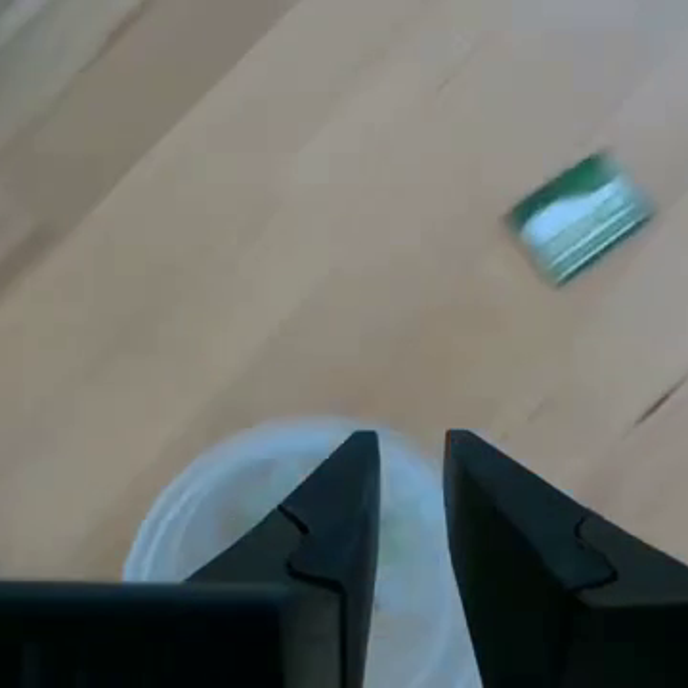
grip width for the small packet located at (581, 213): 1.6 inches
